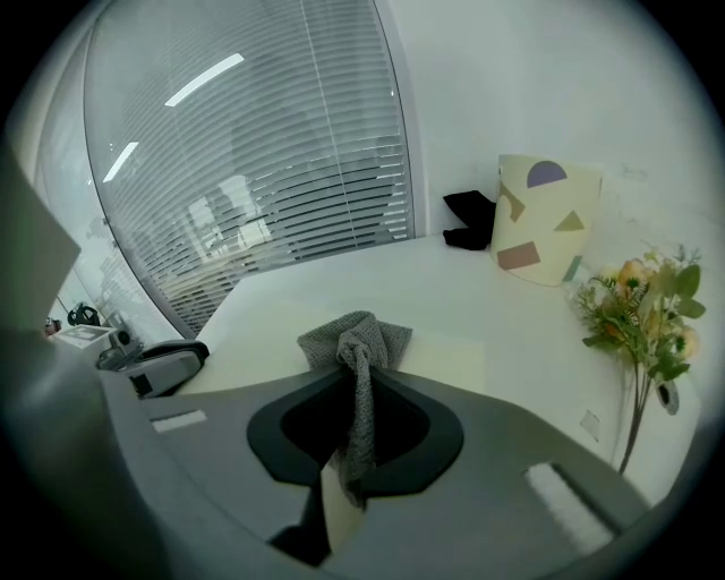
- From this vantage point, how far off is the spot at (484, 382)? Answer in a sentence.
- The spot at (484, 382) lies at roughly 13 cm from the camera.
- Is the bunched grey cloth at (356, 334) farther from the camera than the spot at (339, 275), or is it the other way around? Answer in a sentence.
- Given the bunched grey cloth at (356, 334) and the spot at (339, 275), the farther one from the lens is the spot at (339, 275).
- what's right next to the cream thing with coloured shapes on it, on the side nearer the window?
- a black object is sitting next to it on the desk.
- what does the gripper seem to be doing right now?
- it seems to be picking up or moving a grey cloth over the desk.
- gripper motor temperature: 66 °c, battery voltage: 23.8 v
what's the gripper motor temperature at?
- 66 °c
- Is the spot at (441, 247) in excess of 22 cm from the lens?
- Yes.
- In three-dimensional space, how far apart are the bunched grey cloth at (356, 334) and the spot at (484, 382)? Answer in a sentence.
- As the crow flies, the bunched grey cloth at (356, 334) to the spot at (484, 382) is 13 cm.
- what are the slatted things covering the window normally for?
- they're blinds, used to block or control light and give privacy.
